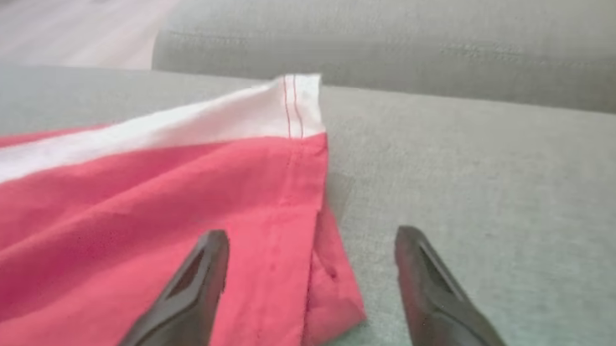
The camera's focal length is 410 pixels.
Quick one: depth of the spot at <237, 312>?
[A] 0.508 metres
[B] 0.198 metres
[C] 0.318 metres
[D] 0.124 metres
[D] 0.124 metres
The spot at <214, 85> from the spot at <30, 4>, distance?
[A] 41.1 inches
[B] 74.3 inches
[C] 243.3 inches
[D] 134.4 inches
[B] 74.3 inches
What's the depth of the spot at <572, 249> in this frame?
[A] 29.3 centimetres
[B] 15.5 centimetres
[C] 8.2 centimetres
[B] 15.5 centimetres
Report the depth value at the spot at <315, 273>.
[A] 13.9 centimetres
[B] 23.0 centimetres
[A] 13.9 centimetres
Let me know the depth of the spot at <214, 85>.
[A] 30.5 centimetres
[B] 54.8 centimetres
[A] 30.5 centimetres
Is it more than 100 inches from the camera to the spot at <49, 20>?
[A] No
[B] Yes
[A] No
